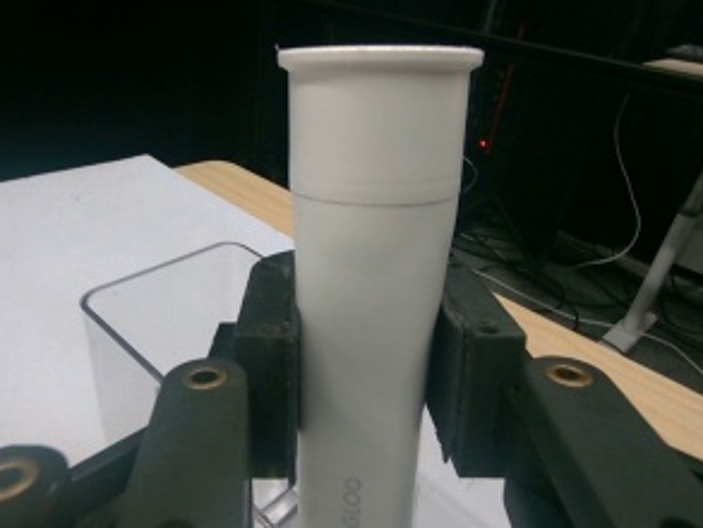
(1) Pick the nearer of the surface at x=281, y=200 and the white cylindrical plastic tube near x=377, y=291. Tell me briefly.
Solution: The nearer one is the white cylindrical plastic tube near x=377, y=291.
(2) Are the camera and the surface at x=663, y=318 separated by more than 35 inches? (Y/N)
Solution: Y
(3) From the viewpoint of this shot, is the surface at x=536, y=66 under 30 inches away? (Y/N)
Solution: N
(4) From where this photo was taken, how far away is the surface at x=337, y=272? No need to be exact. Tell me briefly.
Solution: 3 inches.
